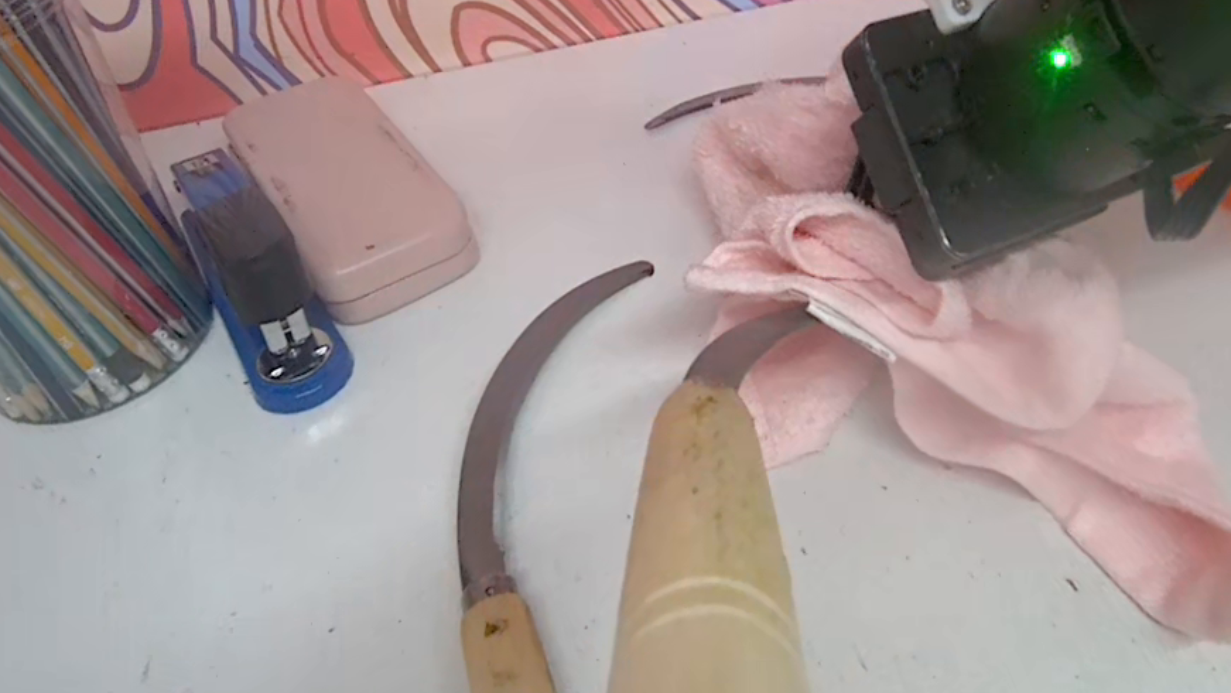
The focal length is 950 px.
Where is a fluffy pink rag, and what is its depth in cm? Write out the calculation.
Position in the image: (1033, 398)
Opposite edges: (927, 451), (1073, 245)
Span in pixels = √((1073 - 927)² + (451 - 245)²) = 252 px
True span ≈ 8.0 cm
Depth = focal length · true span / span in pixels = 950 · 8.0 / 252 = 30.2 cm
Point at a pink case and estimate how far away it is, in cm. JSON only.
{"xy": [383, 232], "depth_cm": 39.0}
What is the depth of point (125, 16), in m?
0.53
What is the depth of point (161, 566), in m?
0.31
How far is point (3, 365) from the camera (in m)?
0.34
